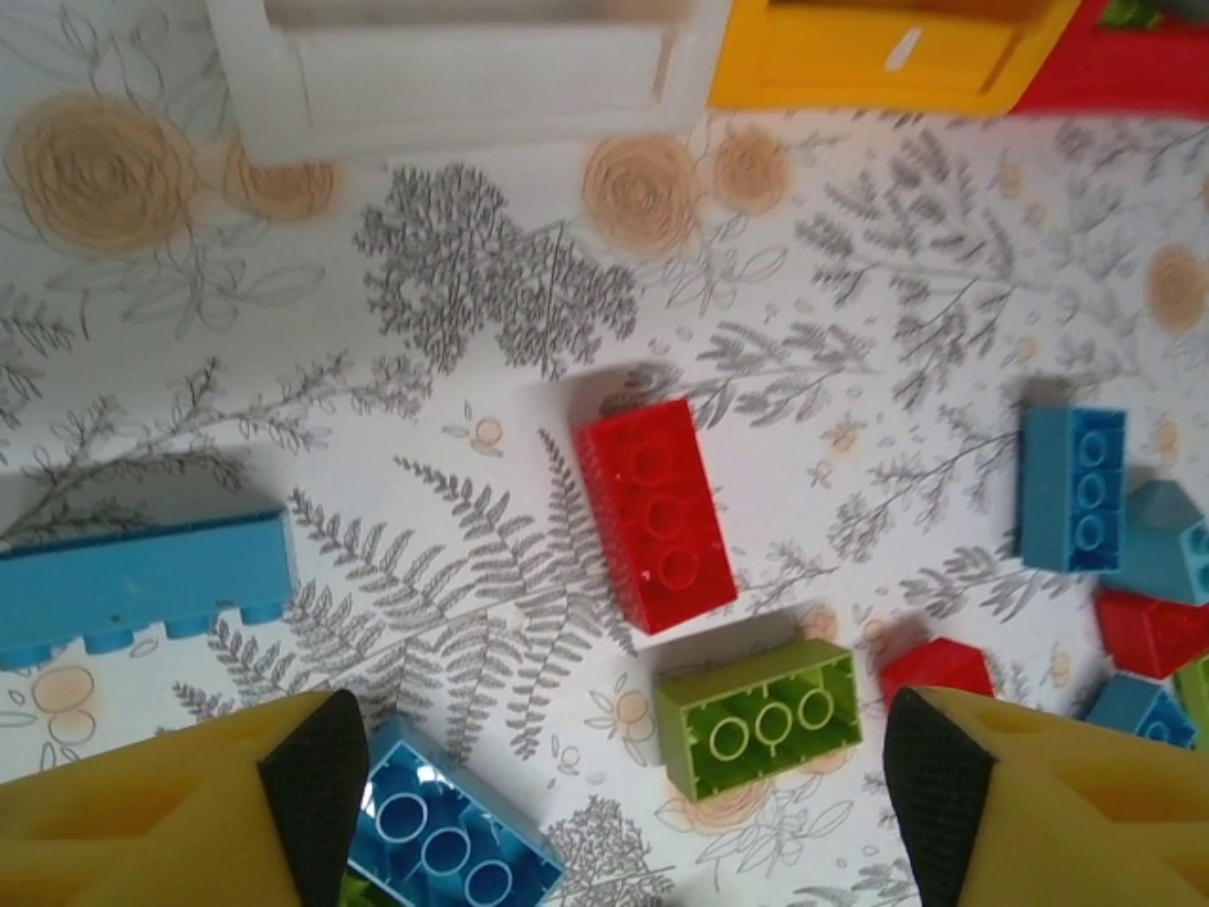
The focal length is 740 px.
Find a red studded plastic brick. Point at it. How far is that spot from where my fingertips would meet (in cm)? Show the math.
Where the fingertips would meet: at (625, 724), depth ≈ 9.4 cm
Red studded plastic brick: at (652, 513), depth ≈ 21.6 cm
Forward = object depth − fingertip depth = 21.6 − 9.4 = 12.2 cm
Right of the fingertips ≈ 1.0 cm
Down from the fingertips ≈ -1.7 cm
Straight-line distance = √(forward² + right² + down²) = √(12.2² + 1.0² + (-1.7)²) = 12.4 cm
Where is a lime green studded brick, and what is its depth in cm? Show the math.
Pixel: (758, 713)
Edge pixels: (662, 744), (856, 692)
Apparent span = √((856 − 662)² + (744 − 692)²) = 201 px
Real span ≈ 6.6 cm
Depth = focal length × real span ÷ apparent span = 740 × 6.6 ÷ 201 = 24.3 cm
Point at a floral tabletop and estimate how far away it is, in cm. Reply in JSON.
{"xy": [473, 286], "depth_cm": 21.7}
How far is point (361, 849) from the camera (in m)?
0.187
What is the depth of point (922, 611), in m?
0.279
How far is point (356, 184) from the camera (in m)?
0.205
